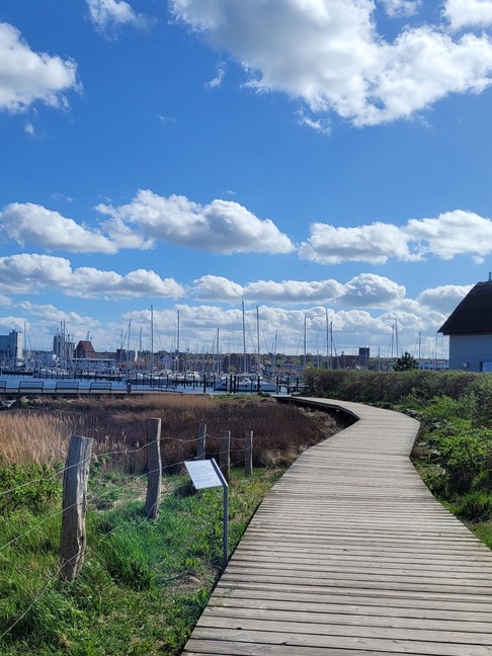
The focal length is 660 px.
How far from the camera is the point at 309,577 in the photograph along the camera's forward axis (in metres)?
5.67

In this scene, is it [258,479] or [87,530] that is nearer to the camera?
[87,530]

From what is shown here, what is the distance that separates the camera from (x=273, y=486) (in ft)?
33.6

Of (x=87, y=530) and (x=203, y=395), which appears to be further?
(x=203, y=395)

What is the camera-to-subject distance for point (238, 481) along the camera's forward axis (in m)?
12.4

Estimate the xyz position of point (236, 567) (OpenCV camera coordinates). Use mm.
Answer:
(-88, 2181, 5920)

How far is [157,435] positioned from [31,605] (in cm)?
399

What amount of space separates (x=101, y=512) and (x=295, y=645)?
469 centimetres

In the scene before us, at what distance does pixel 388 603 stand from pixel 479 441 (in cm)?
724

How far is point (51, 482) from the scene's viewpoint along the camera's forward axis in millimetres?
9047

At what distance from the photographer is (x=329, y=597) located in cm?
514

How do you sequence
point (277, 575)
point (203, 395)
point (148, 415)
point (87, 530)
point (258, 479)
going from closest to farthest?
point (277, 575) < point (87, 530) < point (258, 479) < point (148, 415) < point (203, 395)

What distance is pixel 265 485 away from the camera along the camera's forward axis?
11682 mm

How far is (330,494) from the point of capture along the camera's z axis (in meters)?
9.49

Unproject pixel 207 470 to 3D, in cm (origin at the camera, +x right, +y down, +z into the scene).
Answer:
(-37, 135, 618)

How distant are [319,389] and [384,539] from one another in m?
36.1

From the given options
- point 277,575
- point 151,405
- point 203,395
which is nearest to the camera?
point 277,575

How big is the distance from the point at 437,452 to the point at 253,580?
9.15m

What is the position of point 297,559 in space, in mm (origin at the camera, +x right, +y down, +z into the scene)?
(485, 2205, 6215)

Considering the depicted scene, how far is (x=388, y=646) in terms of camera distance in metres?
4.25

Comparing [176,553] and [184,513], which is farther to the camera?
[184,513]

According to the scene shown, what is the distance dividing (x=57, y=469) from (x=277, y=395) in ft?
113

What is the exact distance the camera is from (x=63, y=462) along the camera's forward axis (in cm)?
1114
